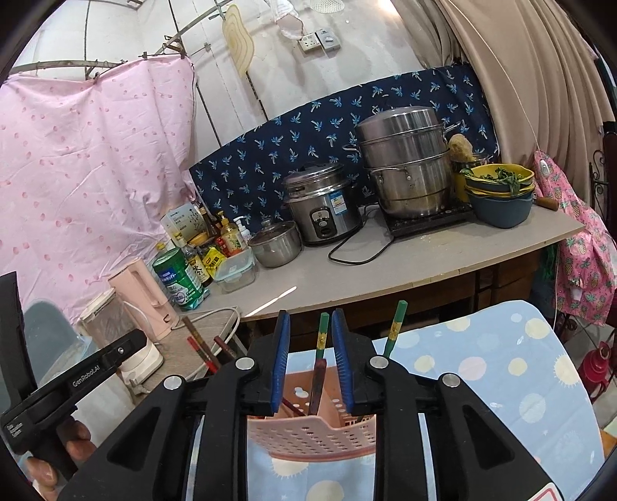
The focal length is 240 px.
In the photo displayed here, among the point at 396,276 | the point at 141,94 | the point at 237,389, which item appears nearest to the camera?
the point at 237,389

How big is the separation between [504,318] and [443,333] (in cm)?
12.8

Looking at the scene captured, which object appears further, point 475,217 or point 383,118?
point 475,217

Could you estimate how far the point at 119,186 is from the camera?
66.5 centimetres

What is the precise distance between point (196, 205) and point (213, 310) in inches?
28.19

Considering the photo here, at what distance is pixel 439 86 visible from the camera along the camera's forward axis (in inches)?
27.15

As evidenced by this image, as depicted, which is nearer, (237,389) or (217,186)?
(237,389)

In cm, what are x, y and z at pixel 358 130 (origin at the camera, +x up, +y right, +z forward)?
(38.7, 14.6, 63.5)

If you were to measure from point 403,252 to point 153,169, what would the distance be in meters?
1.024

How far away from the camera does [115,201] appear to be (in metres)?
0.637

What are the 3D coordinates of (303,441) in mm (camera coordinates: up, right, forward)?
(-213, -8, 220)

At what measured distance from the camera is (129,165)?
2.376 feet

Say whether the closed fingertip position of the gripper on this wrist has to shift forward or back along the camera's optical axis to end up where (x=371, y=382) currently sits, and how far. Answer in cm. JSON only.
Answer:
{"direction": "back", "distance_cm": 5.7}

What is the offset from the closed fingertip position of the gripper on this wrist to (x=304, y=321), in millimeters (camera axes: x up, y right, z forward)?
(-129, -17, 495)

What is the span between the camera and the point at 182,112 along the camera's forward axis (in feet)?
2.958

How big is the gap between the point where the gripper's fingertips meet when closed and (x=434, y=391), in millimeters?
77

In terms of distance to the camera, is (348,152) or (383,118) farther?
(348,152)

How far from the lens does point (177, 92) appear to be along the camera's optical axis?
0.838 metres

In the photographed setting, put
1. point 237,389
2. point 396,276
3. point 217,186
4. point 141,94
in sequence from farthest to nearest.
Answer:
point 217,186, point 141,94, point 396,276, point 237,389

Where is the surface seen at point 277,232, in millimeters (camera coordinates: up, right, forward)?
(90, -110, 807)

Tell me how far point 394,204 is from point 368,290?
30.8 cm

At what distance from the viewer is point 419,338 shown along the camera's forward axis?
0.387 m

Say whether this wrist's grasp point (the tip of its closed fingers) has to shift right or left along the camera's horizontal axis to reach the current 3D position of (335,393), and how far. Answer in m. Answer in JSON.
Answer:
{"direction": "right", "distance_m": 0.030}

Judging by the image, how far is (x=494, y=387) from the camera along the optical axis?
22.9cm

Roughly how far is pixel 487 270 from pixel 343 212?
509mm

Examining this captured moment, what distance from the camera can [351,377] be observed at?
75 mm

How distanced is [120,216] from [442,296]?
1.106m
